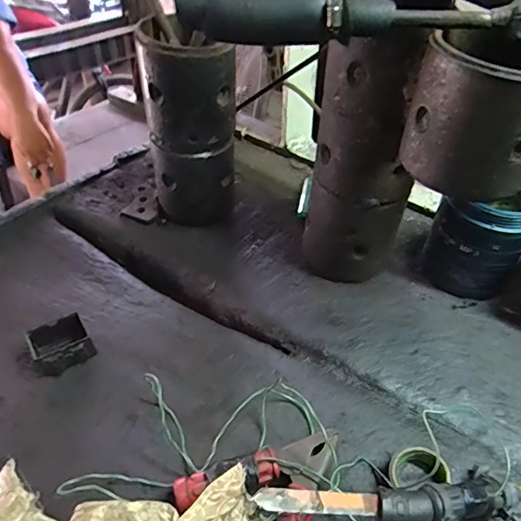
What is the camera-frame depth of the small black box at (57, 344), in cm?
35.9
